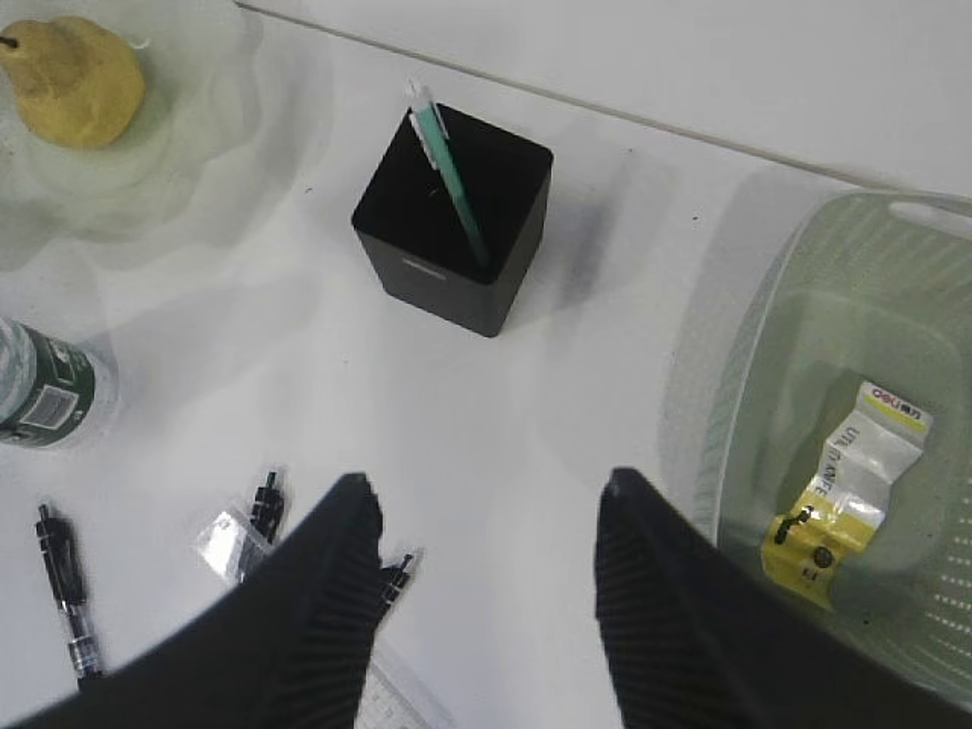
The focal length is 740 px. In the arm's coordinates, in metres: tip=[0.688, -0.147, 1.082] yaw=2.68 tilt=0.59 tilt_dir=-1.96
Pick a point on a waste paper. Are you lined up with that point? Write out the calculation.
Waste paper: pixel (843, 494)
Going straight down, the gripper lands at: (498, 466)
Error right in the picture ≈ 0.173 m
Error up in the picture ≈ -0.014 m
Picture right, in the arm's axes = (cos(yaw), sin(yaw)) = (cos(2.68), sin(2.68)) = (-0.895, 0.445)
Picture up, in the arm's axes = (-sin(yaw), cos(yaw)) = (-0.445, -0.895)
Move = error right × picture right + error up × picture up = 0.173 × (-0.895, 0.445) + (-0.014) × (-0.445, -0.895) = (-0.149, 0.090) m
Target = tip + move = (0.688, -0.147) + (-0.149, 0.090) = (0.539, -0.057) m
Length of the move = √((-0.149)² + 0.090²) = 0.174 m
Lined up (within 0.02 m)? 0.174 ≥ 0.02, so no
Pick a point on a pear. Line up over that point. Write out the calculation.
Pear: pixel (69, 79)
Going straight down, the gripper lands at: (498, 466)
Error right in the picture ≈ -0.234 m
Error up in the picture ≈ 0.214 m
Picture right, in the arm's axes = (cos(yaw), sin(yaw)) = (cos(2.68), sin(2.68)) = (-0.895, 0.445)
Picture up, in the arm's axes = (-sin(yaw), cos(yaw)) = (-0.445, -0.895)
Move = error right × picture right + error up × picture up = -0.234 × (-0.895, 0.445) + 0.214 × (-0.445, -0.895) = (0.114, -0.296) m
Target = tip + move = (0.688, -0.147) + (0.114, -0.296) = (0.802, -0.443) m
Length of the move = √(0.114² + (-0.296)²) = 0.317 m
Lined up before moving (within 0.02 m)? 0.317 ≥ 0.02, so no
